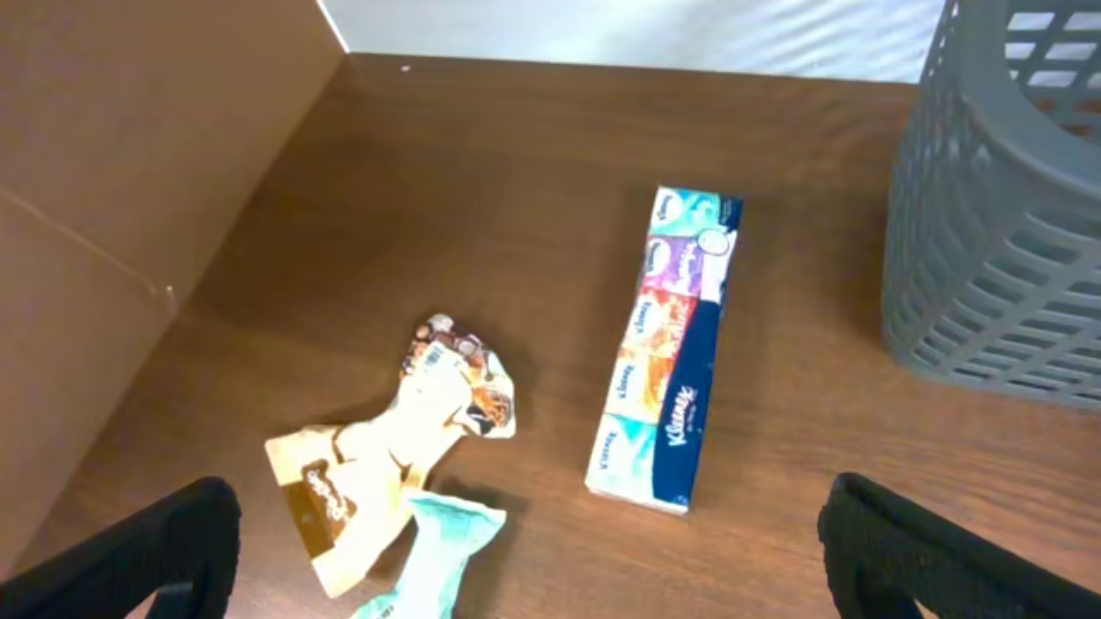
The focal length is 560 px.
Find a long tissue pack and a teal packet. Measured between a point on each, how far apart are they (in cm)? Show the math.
Long tissue pack: pixel (644, 463), depth ≈ 39.4 cm
Teal packet: pixel (460, 523), depth ≈ 42.9 cm
Gap in the image plane ≈ 14.7 cm
Depth gap = 42.9 - 39.4 = 3.5 cm
Straight-line distance = sqrt(gap in the image plane^2 + depth gap^2) = sqrt(14.7^2 + 3.5^2) = 15.1 cm
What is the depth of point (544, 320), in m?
0.526
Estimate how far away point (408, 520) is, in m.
0.455
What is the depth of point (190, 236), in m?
0.620
